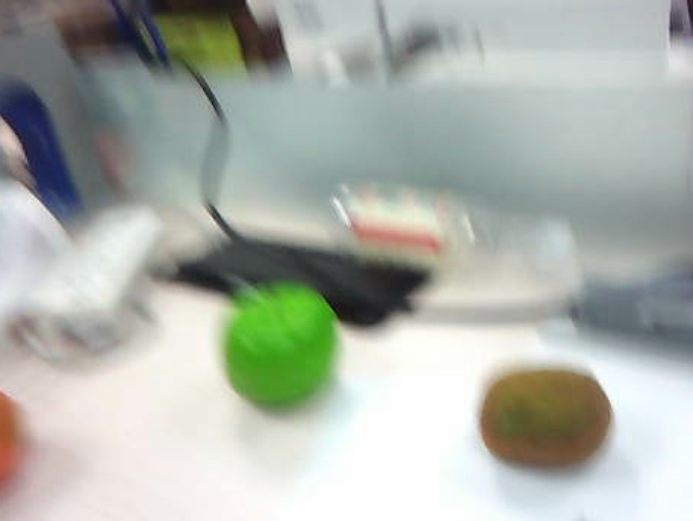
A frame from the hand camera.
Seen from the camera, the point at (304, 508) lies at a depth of 14.9 in.
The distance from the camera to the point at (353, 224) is 23.1 in.
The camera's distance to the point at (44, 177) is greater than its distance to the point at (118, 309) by 10.3 in.
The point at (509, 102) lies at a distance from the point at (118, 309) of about 14.0 in.
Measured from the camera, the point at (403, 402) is 17.4 in away.
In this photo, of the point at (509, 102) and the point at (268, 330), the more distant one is the point at (509, 102).
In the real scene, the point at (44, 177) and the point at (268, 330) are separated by 21.2 in, point to point.
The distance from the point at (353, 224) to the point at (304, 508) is 10.5 in.
